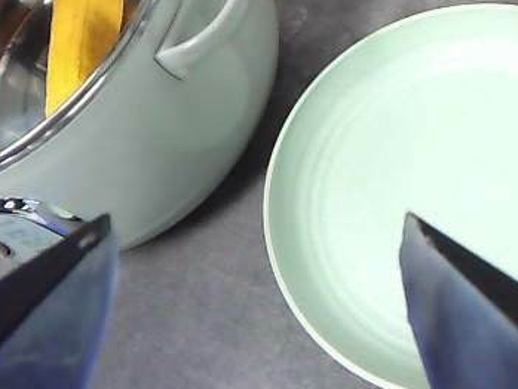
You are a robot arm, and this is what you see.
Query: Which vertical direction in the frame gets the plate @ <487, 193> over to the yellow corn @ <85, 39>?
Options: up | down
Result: up
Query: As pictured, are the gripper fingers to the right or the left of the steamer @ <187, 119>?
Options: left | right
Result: right
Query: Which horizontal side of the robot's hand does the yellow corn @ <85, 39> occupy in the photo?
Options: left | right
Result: left
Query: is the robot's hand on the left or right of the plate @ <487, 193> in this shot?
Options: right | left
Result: left
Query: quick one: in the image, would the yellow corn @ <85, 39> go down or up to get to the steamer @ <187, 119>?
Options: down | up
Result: down
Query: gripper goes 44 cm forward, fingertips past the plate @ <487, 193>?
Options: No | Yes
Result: Yes
